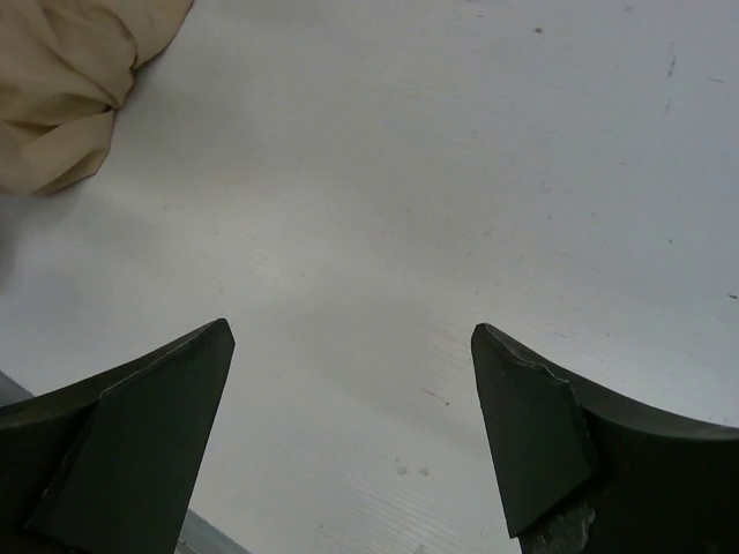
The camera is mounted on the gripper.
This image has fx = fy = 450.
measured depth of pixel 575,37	15.1 in.
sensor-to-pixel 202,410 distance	5.1 in.
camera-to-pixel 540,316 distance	12.6 in.
